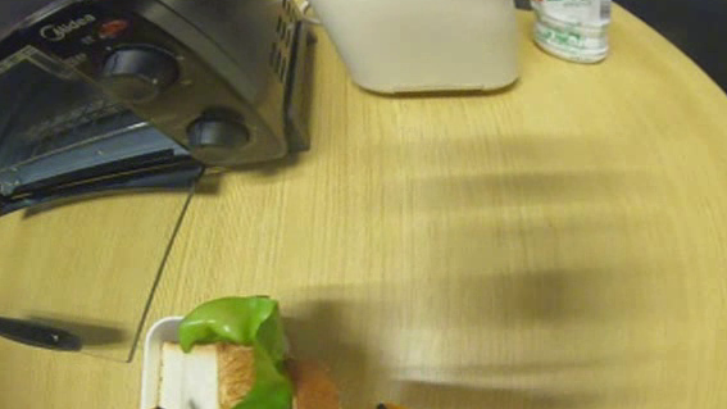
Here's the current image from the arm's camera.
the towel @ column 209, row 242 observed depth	can't see any towel
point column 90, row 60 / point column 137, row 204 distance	19 centimetres
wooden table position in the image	column 527, row 259
